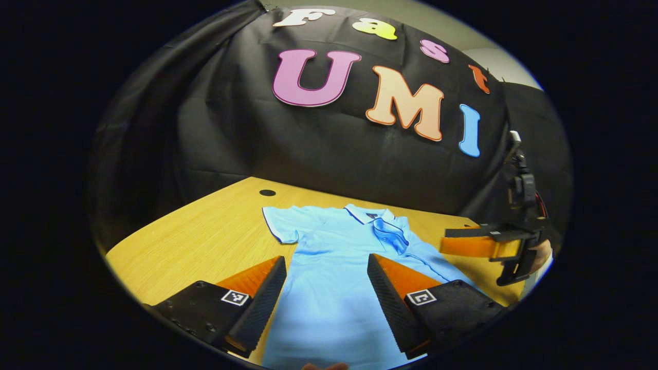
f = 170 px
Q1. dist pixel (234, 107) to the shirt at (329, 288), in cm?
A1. 69.0

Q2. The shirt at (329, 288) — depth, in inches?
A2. 7.3

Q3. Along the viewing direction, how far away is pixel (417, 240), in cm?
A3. 34.0

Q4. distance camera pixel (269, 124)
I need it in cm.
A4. 50.9

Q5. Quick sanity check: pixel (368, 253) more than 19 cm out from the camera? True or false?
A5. true

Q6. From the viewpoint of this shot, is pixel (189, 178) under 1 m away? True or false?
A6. true

